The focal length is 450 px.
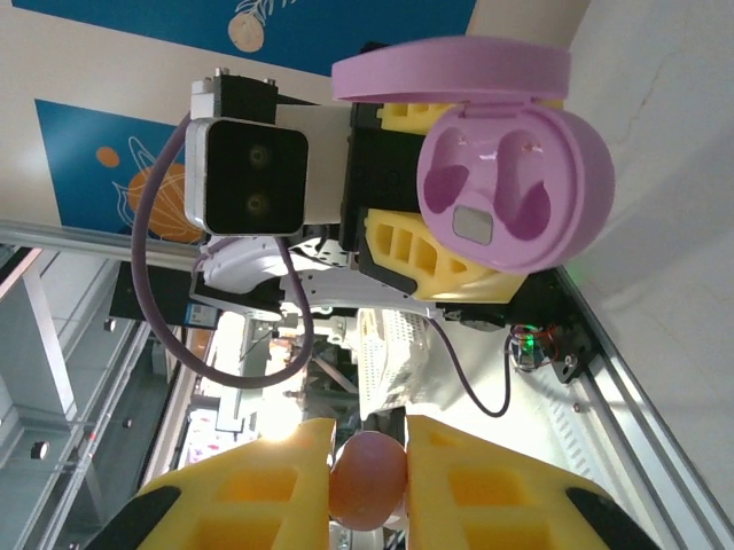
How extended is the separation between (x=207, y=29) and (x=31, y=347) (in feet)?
13.73

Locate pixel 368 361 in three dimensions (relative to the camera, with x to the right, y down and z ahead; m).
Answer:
(0.013, 0.212, 1.078)

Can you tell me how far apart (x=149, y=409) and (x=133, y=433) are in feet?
1.05

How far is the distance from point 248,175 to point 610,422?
43.3 centimetres

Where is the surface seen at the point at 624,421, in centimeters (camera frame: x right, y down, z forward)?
(24.6, 14.0, 42.0)

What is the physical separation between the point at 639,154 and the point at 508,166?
0.43 metres

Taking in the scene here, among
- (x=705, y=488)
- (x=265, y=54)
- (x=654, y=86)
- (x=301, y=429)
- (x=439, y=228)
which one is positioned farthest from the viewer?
(x=265, y=54)

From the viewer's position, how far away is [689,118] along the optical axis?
398 millimetres

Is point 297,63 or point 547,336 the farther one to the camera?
point 297,63

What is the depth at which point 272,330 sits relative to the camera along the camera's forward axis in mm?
1064

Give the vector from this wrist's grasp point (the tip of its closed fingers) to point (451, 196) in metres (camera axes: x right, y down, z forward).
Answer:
(0.023, -0.056, 0.034)

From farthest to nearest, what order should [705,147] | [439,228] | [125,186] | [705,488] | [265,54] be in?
[125,186] > [265,54] > [705,147] > [705,488] > [439,228]

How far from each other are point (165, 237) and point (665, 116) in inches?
30.56

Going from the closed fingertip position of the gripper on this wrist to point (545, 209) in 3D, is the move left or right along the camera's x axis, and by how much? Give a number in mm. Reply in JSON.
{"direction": "right", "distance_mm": 39}

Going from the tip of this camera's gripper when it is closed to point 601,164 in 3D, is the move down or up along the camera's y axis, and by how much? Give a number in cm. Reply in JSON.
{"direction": "up", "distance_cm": 5.7}

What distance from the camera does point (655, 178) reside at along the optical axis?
0.43m

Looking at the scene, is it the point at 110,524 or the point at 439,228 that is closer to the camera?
the point at 110,524

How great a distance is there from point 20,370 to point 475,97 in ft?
16.36

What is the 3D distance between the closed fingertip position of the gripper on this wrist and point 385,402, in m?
0.94

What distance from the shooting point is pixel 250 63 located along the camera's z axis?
2.156 ft

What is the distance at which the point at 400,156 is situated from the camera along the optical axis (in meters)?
0.19

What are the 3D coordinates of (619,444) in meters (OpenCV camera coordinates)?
(0.243, 0.162, 0.421)

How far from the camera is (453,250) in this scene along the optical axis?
12.4cm

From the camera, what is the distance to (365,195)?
0.616 ft

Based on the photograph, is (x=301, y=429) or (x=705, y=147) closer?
(x=301, y=429)

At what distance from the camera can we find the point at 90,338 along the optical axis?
5.01 meters

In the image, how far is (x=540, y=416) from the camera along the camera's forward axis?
0.55 metres
